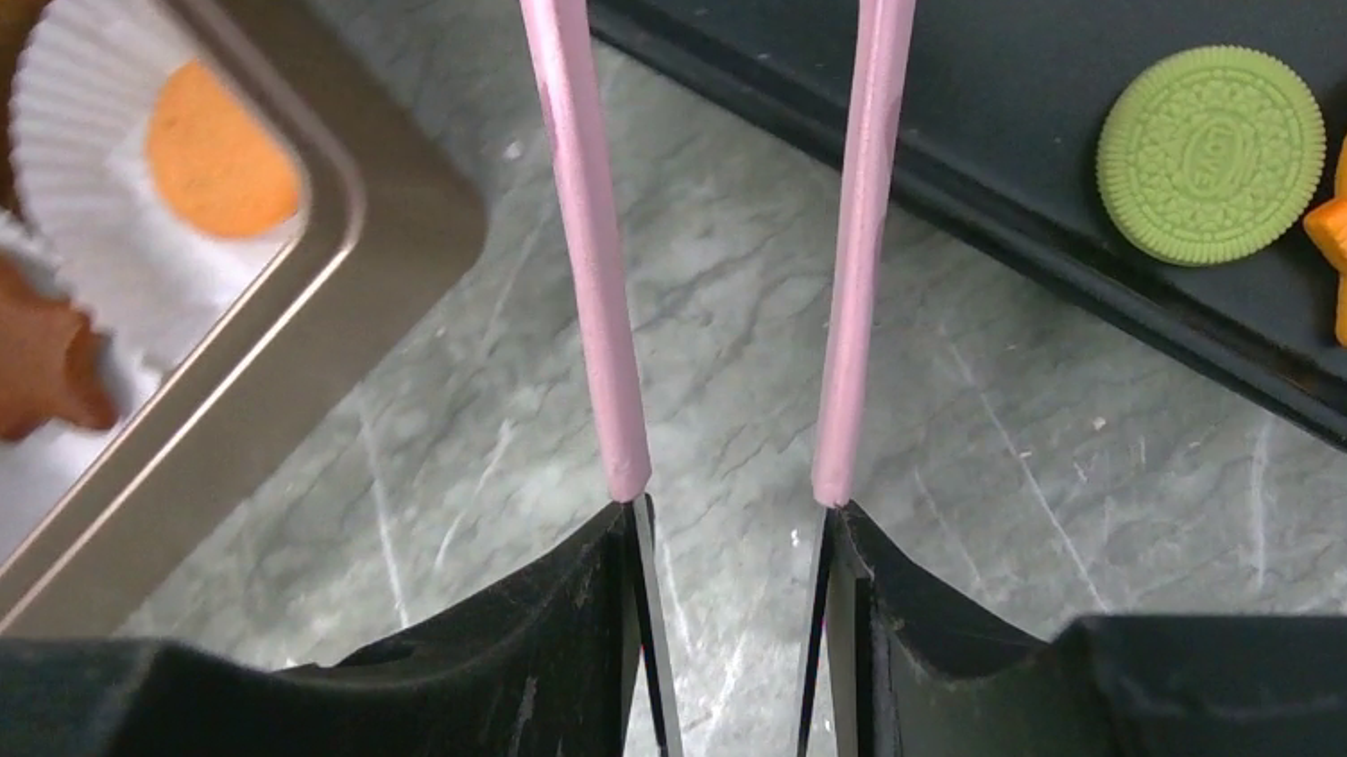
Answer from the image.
In the frame, the orange round at <221, 169> relative to the black tray at <1027, 61> is on the left.
Compared with the green round at <1211, 138>, the orange round at <221, 169> sits to the left in the photo.
